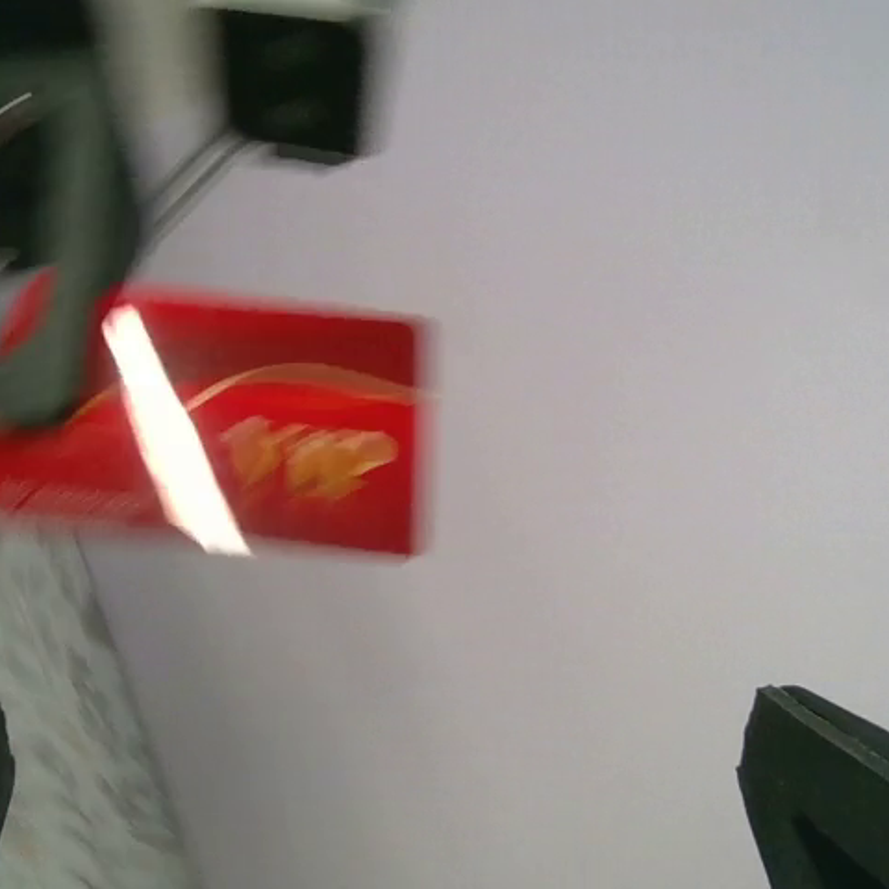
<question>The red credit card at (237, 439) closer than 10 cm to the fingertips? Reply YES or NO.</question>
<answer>YES</answer>
